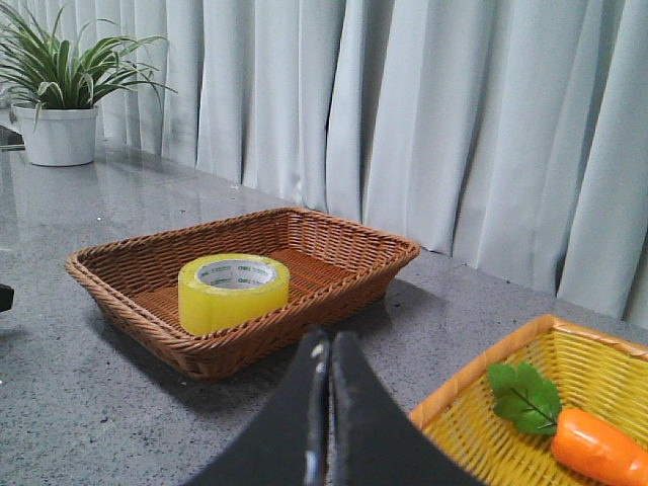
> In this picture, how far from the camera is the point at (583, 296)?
The point at (583, 296) has a depth from the camera of 63.4 centimetres.
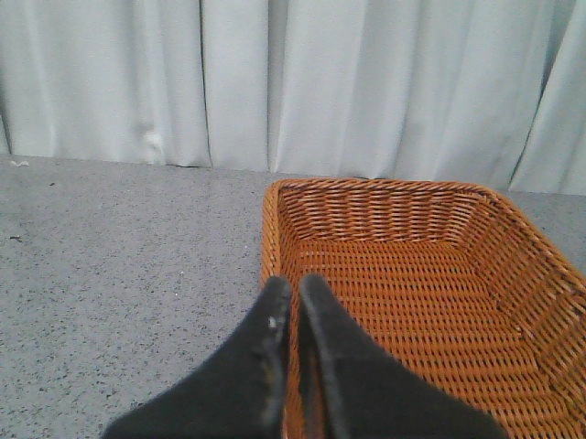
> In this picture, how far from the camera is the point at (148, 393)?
The point at (148, 393) has a depth from the camera of 30.4 centimetres.
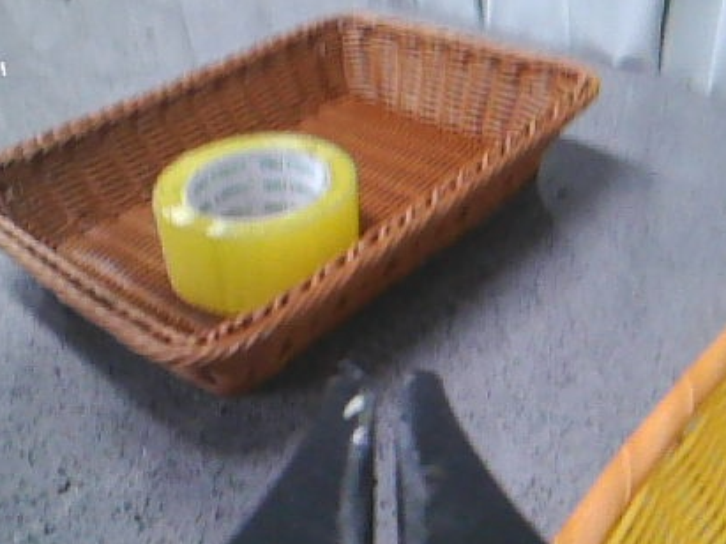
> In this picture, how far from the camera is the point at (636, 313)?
The point at (636, 313) has a depth from the camera of 46.1 centimetres.
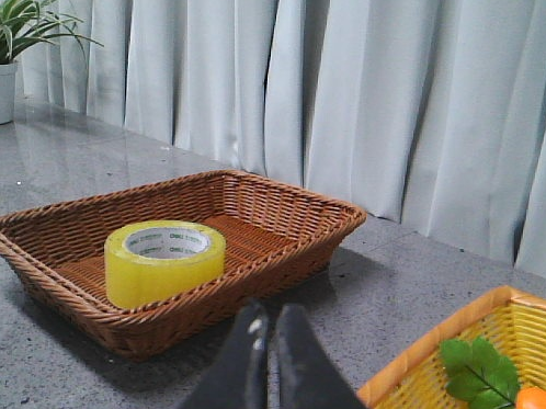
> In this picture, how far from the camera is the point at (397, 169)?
The point at (397, 169) has a depth from the camera of 75.0 centimetres.
